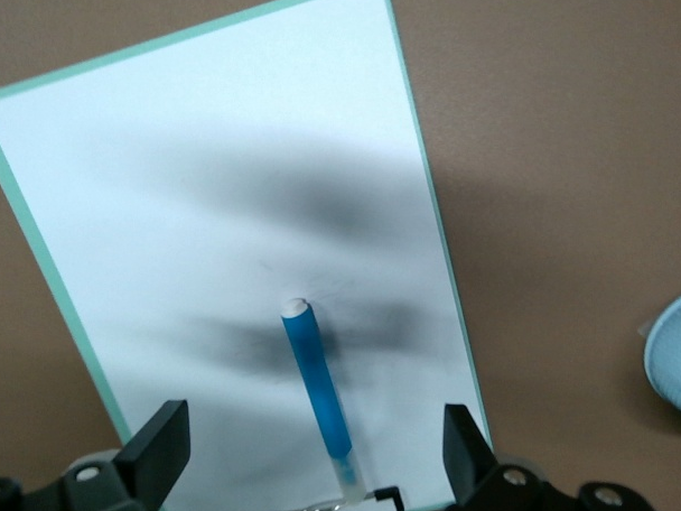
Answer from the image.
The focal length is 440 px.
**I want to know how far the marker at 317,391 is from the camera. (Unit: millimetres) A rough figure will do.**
246 millimetres

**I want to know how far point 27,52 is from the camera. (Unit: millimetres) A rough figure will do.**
220 millimetres

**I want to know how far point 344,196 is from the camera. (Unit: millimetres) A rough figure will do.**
232 millimetres

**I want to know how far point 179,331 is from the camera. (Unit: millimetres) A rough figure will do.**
253 millimetres

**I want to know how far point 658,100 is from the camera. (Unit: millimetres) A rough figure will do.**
217 millimetres

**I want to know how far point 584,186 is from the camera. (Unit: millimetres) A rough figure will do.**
228 millimetres

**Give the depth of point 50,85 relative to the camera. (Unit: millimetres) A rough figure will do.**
223 millimetres

